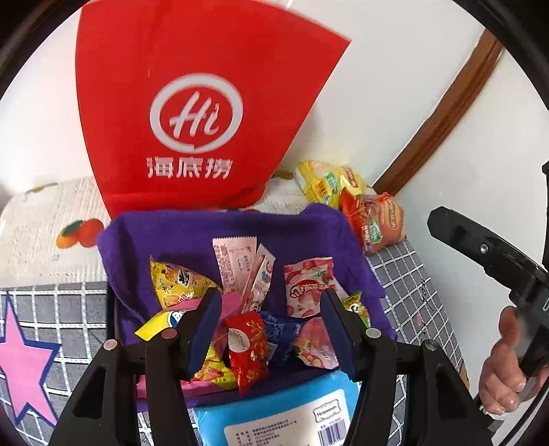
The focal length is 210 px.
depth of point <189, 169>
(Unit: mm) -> 210 millimetres.
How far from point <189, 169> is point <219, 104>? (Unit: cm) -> 8.4 centimetres.
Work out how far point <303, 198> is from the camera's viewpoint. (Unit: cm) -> 39.3 centimetres.
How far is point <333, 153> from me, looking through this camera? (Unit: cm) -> 43.7 centimetres.
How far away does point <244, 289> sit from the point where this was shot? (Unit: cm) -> 21.4 centimetres.
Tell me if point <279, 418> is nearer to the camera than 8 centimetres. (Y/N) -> N.
